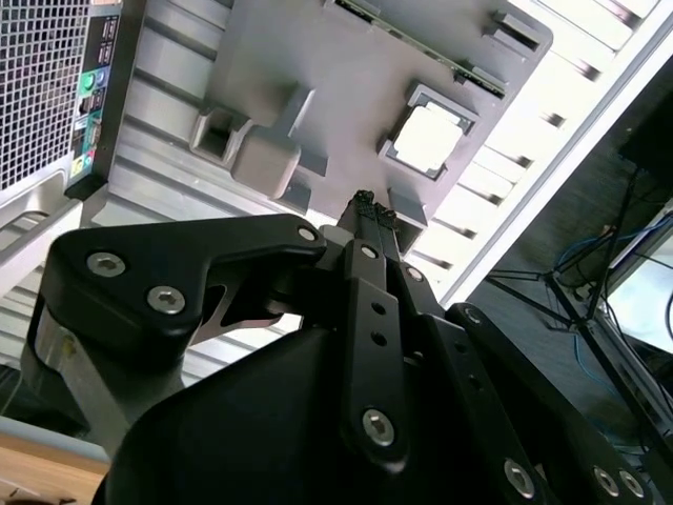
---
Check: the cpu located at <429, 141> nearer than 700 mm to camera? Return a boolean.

true

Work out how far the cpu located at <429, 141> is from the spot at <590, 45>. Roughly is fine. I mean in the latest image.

Looks like 134 mm.

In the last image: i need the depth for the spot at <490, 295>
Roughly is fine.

1457 mm, roughly.

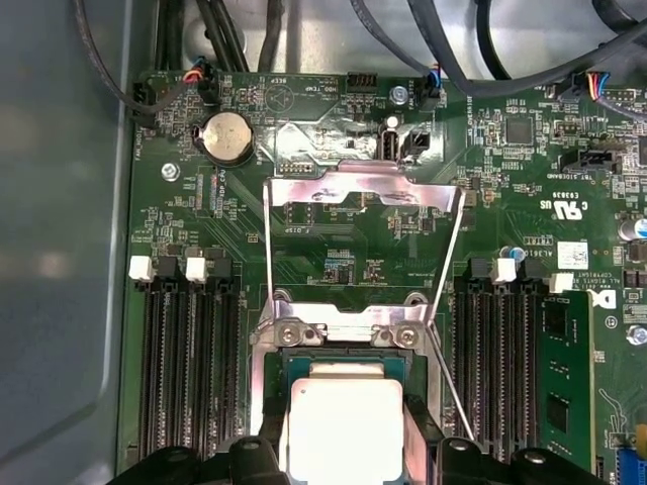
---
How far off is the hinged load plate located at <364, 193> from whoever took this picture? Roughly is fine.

About 166 mm.

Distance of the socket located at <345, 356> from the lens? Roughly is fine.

I'd estimate 155 mm.

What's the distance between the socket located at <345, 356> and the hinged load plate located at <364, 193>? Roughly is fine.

~66 mm

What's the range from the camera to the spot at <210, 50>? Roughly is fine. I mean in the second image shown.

Roughly 184 mm.

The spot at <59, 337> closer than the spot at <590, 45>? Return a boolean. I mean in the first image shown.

true

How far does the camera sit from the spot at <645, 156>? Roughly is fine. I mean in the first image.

The depth is 1142 mm.

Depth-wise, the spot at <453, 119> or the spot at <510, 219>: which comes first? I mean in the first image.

The spot at <453, 119> sits closer.

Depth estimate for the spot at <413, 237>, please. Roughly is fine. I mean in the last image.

Its depth is about 166 mm.

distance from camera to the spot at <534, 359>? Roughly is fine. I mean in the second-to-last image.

It's about 1601 mm away.

